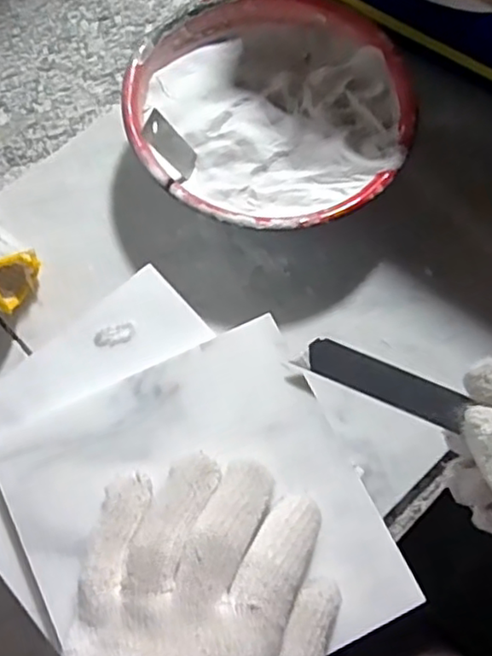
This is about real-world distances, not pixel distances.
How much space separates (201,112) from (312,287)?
0.123 meters

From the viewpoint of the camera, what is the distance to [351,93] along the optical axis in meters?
0.392

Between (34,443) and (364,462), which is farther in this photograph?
(364,462)

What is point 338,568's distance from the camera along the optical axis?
0.915ft

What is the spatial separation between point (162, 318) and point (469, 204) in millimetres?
221

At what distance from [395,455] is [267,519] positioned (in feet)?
0.405

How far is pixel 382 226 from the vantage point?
406 millimetres

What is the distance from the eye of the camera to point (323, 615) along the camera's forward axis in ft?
0.828

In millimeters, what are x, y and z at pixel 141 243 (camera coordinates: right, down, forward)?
(-65, -52, 394)

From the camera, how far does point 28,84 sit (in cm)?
44.2

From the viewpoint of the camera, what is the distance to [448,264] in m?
0.403

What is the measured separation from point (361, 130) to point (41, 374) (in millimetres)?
231

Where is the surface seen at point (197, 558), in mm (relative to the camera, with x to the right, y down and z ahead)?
(-19, 89, 238)

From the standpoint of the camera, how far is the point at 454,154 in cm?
42.2

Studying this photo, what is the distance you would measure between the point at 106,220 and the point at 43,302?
0.066 metres

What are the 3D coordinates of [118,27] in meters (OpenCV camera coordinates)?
(-0.092, -0.215, 0.463)

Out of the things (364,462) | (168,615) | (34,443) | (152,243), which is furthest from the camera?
(152,243)

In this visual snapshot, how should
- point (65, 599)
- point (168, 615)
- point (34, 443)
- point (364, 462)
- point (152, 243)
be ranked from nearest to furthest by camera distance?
point (168, 615), point (65, 599), point (34, 443), point (364, 462), point (152, 243)

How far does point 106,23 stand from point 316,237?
0.743ft

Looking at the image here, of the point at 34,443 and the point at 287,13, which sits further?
the point at 287,13

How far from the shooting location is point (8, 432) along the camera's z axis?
0.968 feet

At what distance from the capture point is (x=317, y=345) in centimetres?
30.4

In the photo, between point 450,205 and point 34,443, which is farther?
point 450,205
